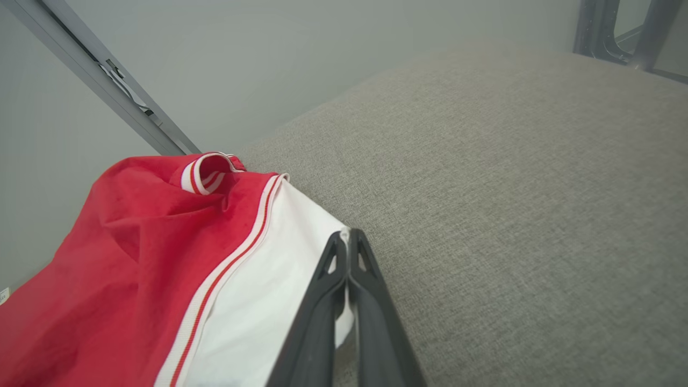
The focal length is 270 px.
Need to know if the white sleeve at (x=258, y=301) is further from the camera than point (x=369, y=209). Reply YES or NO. NO.
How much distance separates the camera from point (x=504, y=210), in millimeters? 143 millimeters.
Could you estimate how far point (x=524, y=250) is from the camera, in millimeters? 126 millimeters.
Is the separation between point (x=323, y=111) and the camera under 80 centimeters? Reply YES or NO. YES.
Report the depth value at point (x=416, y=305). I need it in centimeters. 12.8 centimeters.
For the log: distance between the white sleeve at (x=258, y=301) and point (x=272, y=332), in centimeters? 2.1 centimeters.
